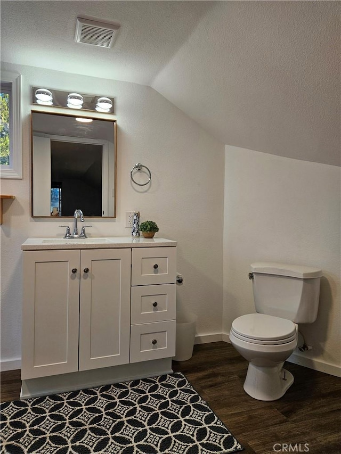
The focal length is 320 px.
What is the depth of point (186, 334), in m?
2.50
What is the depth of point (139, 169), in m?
2.68
